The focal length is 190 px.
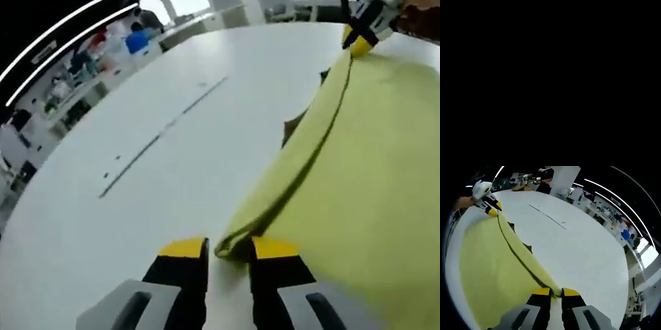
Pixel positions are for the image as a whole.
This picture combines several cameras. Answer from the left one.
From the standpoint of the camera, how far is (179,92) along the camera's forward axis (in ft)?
1.151

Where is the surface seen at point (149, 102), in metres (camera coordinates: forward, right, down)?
(0.380, -0.152, -0.133)

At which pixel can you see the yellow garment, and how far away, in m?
(383, 152), 0.122 m

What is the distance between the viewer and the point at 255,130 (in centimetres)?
20.4

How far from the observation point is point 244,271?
4.60 inches

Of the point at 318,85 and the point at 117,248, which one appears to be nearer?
the point at 117,248

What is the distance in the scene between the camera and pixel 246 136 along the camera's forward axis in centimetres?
20.3

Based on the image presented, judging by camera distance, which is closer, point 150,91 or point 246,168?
point 246,168

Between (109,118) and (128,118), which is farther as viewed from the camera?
(109,118)

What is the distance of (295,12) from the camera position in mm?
1683

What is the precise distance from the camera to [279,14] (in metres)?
2.200

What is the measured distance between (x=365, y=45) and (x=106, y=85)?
214.7 cm

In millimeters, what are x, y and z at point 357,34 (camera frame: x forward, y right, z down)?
(219, 243, -231)

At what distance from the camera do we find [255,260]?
0.086 meters

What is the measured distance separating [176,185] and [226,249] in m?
0.094

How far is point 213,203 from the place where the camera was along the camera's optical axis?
16.4 centimetres

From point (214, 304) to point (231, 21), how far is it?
4.096 meters

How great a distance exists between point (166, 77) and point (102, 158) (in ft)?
0.938
